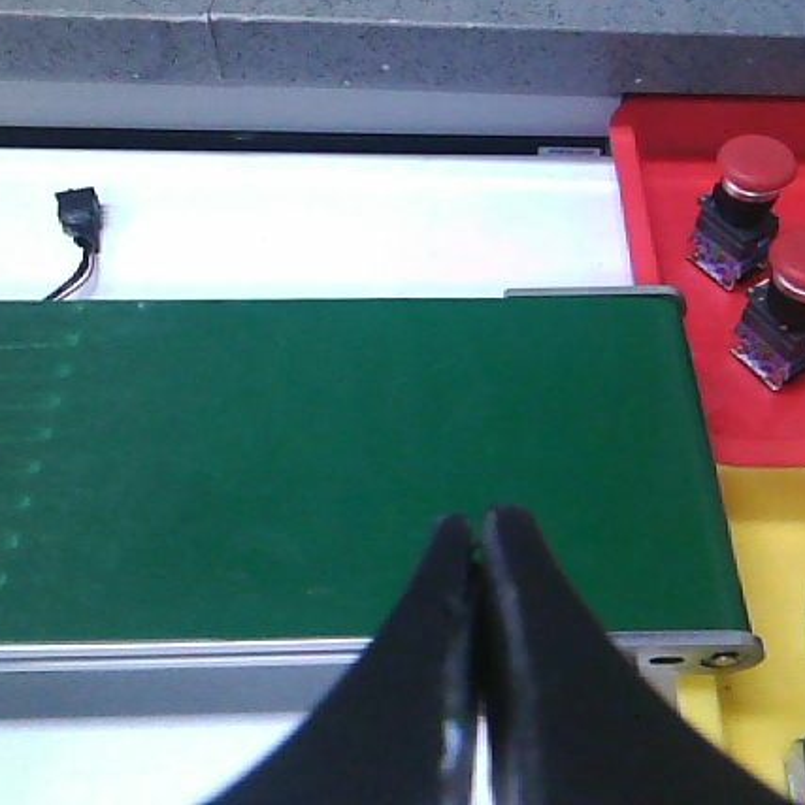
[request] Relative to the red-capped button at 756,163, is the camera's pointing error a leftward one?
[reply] yes
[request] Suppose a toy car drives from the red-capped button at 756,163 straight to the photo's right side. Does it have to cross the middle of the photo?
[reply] no
